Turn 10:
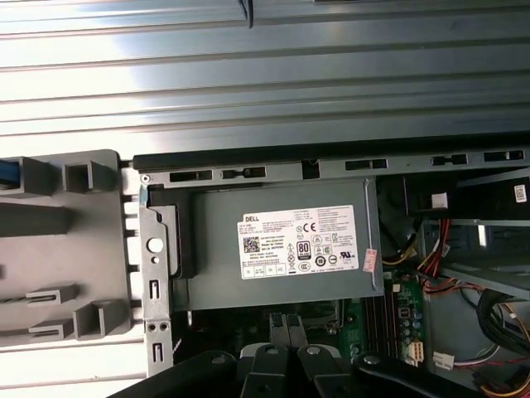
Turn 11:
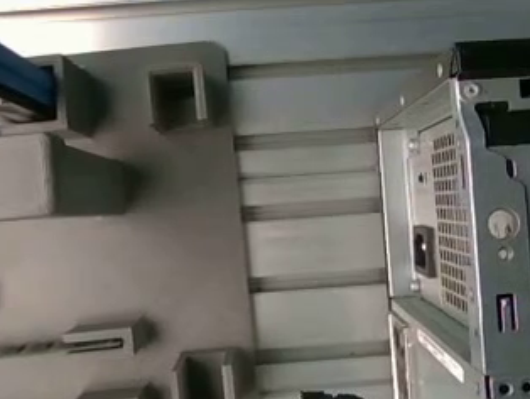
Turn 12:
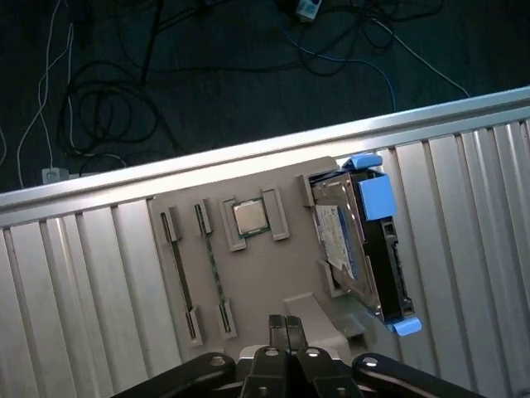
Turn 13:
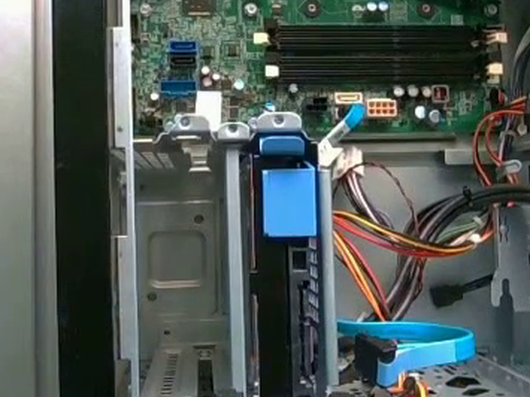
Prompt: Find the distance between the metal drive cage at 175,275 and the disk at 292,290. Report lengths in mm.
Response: It's about 162 mm.

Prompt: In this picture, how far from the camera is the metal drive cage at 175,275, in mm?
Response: The metal drive cage at 175,275 sits about 382 mm away.

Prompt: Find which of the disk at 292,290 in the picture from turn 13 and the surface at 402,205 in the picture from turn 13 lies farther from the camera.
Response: The surface at 402,205 in the picture from turn 13.

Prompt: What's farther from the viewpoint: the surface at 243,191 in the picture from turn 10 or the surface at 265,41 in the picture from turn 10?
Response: The surface at 265,41 in the picture from turn 10 is deeper.

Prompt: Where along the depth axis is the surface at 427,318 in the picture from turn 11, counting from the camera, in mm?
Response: 297 mm, roughly.

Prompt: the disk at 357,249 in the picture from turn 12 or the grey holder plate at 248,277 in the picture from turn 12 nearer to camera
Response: Pretty sure it's the disk.

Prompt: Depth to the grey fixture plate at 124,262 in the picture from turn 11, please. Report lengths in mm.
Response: About 372 mm from the camera.

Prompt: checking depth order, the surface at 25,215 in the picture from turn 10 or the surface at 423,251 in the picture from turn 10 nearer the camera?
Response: It's the surface at 25,215 in the picture from turn 10.

